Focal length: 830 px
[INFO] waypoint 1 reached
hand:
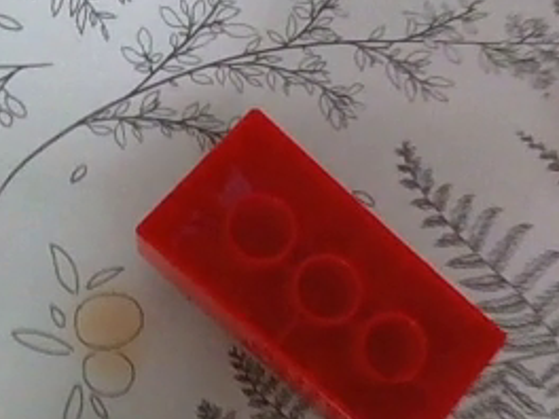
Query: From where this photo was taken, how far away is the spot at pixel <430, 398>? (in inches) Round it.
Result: About 6 inches.
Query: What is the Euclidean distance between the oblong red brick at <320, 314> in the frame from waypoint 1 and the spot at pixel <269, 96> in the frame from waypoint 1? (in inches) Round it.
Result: About 2 inches.
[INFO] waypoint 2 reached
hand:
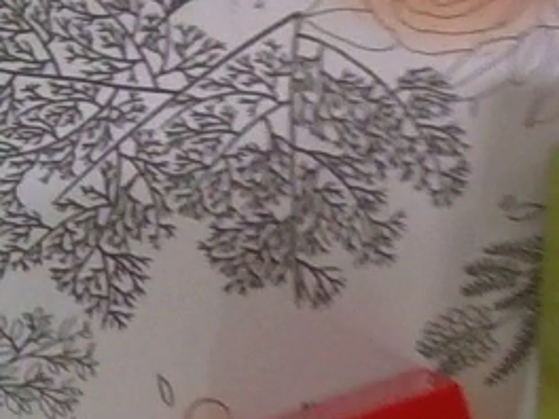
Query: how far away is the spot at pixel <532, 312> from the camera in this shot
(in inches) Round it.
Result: About 5 inches.
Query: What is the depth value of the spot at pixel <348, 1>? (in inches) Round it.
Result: About 5 inches.
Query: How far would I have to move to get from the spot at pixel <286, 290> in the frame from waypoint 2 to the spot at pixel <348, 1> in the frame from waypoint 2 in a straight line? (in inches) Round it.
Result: About 2 inches.
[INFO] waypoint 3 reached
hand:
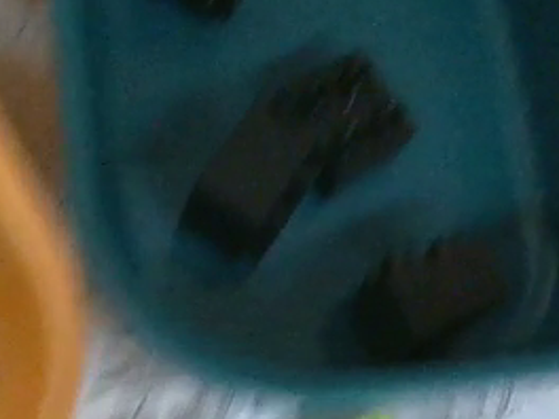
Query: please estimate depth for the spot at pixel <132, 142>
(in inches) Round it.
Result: About 9 inches.
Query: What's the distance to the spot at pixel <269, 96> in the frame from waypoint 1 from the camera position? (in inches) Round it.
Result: About 7 inches.
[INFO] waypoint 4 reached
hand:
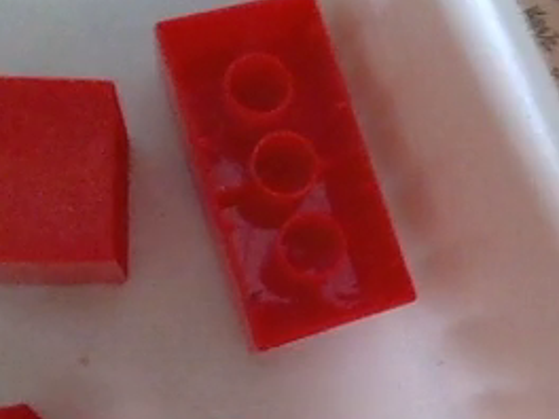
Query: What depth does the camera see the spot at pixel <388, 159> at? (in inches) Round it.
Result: About 6 inches.
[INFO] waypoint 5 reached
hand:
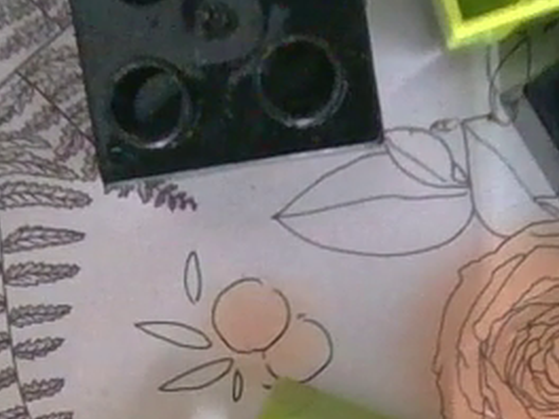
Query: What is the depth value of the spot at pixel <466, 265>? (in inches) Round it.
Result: About 4 inches.
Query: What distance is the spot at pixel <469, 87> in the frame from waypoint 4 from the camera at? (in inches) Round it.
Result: About 5 inches.
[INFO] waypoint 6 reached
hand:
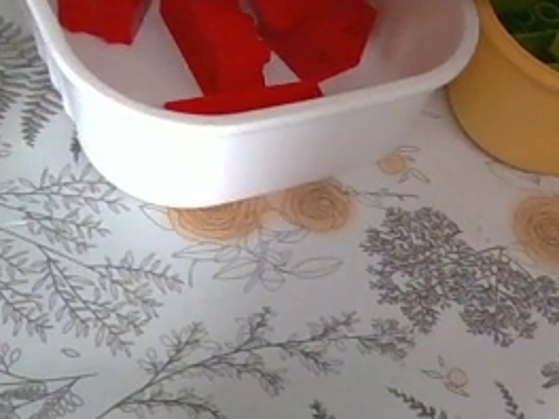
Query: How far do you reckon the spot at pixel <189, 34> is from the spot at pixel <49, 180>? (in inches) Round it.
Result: About 3 inches.
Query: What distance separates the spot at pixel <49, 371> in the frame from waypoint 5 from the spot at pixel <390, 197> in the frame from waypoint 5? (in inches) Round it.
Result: About 2 inches.
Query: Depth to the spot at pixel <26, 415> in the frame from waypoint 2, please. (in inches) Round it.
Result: About 5 inches.
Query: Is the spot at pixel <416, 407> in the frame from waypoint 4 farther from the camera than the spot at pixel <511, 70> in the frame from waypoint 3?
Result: No.
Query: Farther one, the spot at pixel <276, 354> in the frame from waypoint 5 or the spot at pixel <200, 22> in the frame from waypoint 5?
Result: The spot at pixel <276, 354> in the frame from waypoint 5.
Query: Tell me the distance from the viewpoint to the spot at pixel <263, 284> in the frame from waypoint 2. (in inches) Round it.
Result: About 5 inches.
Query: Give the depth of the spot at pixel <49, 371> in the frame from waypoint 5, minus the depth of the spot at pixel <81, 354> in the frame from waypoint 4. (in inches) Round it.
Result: -2 inches.
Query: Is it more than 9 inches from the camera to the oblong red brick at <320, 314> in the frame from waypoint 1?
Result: No.
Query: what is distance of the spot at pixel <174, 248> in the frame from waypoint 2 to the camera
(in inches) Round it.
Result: About 5 inches.
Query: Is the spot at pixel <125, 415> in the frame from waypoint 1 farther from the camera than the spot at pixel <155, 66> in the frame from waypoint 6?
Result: No.
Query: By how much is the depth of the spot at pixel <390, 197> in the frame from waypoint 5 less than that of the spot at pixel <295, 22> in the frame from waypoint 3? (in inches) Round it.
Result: 6 inches.
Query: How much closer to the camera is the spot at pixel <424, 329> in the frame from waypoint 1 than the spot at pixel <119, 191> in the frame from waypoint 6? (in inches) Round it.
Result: 7 inches.
